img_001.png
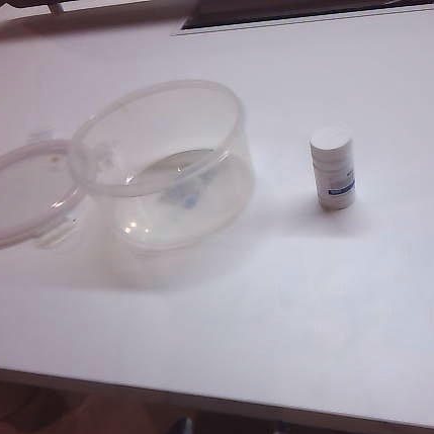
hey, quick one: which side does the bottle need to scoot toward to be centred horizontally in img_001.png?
left
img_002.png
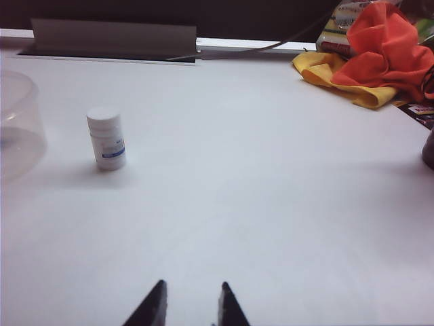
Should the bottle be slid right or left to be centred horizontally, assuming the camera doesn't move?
right
